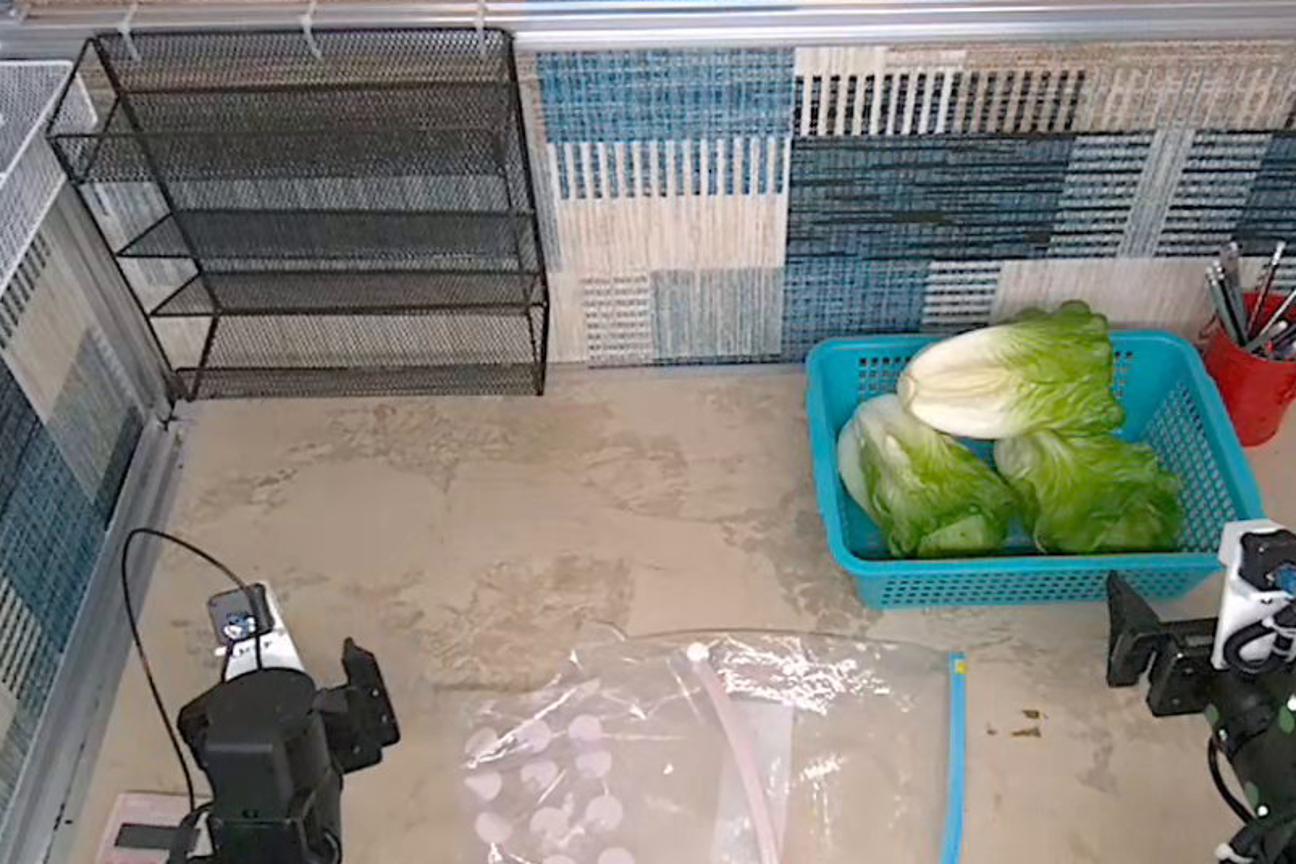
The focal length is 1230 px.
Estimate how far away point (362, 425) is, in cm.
119.5
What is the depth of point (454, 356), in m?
1.244
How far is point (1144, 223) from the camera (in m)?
1.151
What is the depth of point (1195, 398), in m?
1.078
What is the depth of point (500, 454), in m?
1.169
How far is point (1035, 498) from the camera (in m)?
1.035
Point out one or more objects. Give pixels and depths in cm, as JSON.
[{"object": "clear blue-zip bag", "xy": [847, 761], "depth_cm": 95.5}, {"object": "clear pink-zip lettuce bag", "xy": [639, 788], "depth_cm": 93.0}, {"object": "black wire shelf rack", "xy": [312, 209], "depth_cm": 111.3}, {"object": "red utensil cup", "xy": [1254, 372], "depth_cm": 110.0}]
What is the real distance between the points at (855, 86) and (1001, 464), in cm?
35.1
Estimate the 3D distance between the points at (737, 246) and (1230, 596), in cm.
58.2
